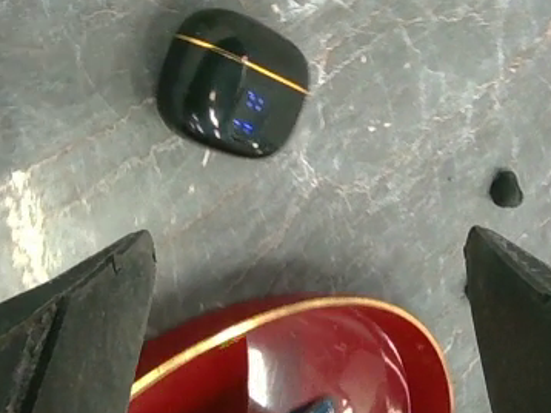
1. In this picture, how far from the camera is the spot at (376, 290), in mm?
around 308 millimetres
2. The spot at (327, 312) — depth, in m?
around 0.278 metres
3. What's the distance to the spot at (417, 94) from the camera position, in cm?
around 28.4 centimetres
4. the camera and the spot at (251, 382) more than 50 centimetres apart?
no
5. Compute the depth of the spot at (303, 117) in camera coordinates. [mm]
around 241 millimetres
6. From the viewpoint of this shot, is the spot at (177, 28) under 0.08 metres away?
no
